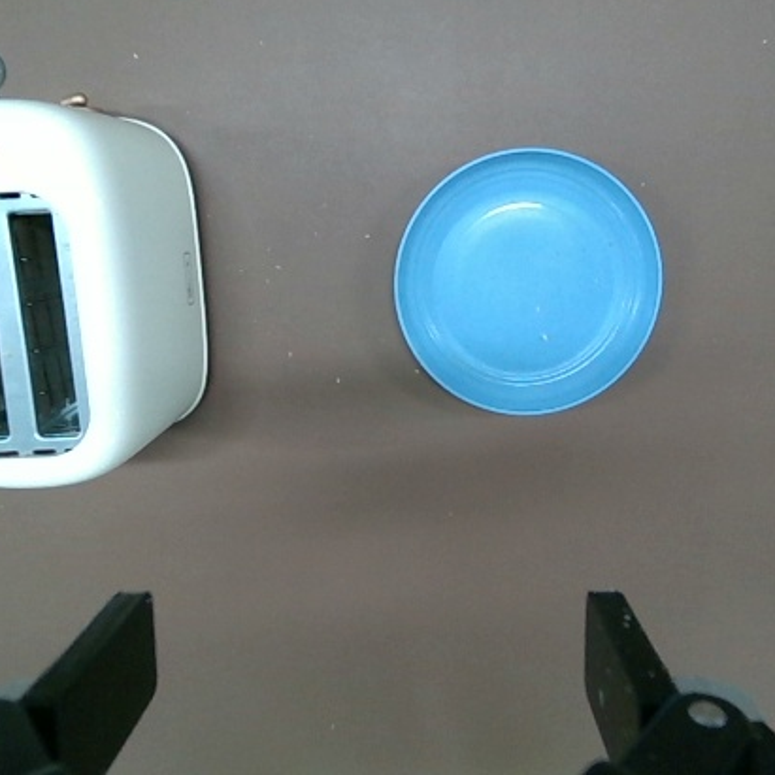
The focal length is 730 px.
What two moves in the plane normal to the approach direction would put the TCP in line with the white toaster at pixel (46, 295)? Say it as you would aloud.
left by twenty-one centimetres and up by six centimetres
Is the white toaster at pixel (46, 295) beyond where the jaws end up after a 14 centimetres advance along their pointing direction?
yes
